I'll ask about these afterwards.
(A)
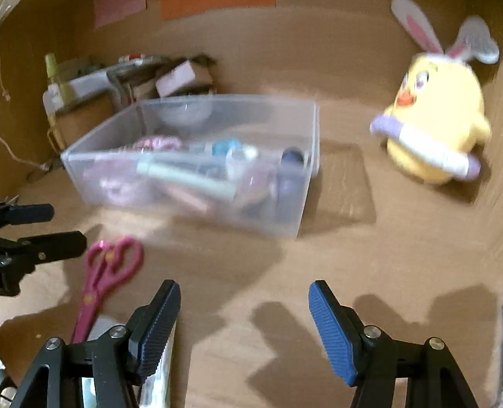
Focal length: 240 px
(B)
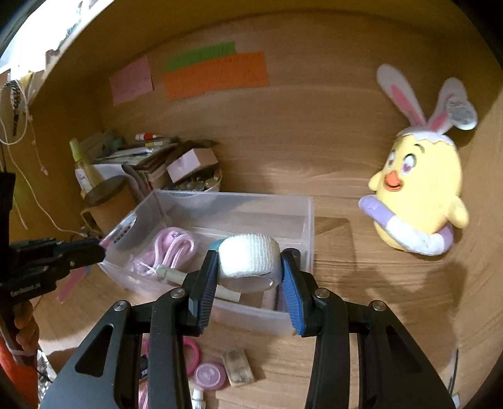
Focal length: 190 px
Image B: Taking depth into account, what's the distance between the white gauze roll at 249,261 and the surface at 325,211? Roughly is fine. 11 inches
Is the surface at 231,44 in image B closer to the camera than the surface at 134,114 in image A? Yes
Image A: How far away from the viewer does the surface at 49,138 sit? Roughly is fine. 11 inches
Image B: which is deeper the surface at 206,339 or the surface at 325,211 The surface at 325,211
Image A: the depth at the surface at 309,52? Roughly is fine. 13 inches
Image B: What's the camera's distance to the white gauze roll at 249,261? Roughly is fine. 4 inches
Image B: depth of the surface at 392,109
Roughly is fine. 9 inches
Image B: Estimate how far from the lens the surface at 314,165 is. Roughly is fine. 13 inches
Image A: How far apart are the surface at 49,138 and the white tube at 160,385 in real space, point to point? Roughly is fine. 15 inches
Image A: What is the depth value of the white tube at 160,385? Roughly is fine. 4 inches
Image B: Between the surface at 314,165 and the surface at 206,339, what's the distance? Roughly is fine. 13 inches
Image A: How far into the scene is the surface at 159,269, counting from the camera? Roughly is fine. 7 inches
